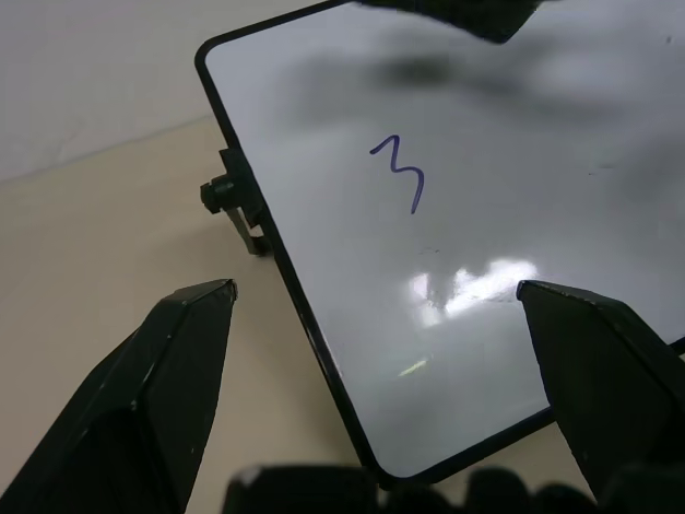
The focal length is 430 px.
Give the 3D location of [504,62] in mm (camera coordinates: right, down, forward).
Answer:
(72, -87, 191)

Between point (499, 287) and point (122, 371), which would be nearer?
point (122, 371)

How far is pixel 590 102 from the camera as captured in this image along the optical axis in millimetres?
186

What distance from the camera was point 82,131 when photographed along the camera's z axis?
32.1cm

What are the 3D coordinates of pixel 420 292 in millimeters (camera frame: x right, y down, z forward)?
(28, 13, 155)

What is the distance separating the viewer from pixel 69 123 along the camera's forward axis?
322 mm

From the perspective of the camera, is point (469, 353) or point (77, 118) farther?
point (77, 118)

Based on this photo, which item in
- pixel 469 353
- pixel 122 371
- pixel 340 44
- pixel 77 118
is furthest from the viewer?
pixel 77 118

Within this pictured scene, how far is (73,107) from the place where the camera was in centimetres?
32.3

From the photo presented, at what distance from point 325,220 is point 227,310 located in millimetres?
70

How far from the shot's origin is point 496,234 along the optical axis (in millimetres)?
164

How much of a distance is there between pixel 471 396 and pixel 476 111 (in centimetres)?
11.6

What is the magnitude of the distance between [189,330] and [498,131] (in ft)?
0.504

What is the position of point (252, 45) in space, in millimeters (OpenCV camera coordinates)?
(-39, -92, 187)

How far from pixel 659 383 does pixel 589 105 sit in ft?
0.528

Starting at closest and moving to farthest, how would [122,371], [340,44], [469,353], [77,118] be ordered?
[122,371]
[469,353]
[340,44]
[77,118]

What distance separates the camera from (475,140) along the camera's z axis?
0.581 ft

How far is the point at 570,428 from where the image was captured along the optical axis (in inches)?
3.24

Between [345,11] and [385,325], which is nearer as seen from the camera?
[385,325]

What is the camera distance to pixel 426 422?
144 millimetres

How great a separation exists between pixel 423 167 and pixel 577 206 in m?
0.063

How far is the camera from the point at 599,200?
170 millimetres

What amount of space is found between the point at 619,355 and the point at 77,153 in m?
0.359
